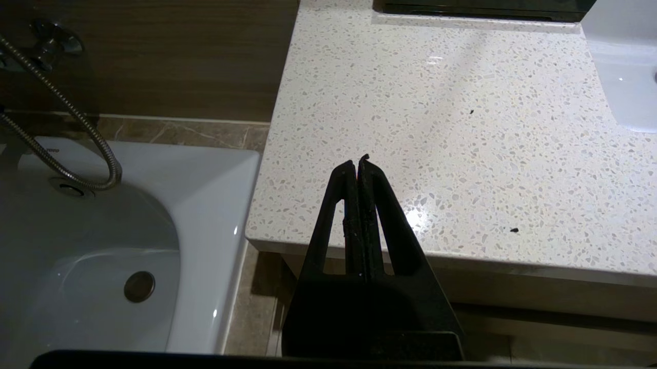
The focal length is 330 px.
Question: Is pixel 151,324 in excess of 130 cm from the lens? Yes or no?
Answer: no

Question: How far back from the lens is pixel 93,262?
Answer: 65.8 cm

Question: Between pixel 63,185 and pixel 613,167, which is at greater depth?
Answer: pixel 63,185

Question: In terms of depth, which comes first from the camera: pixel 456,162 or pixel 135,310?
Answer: pixel 456,162

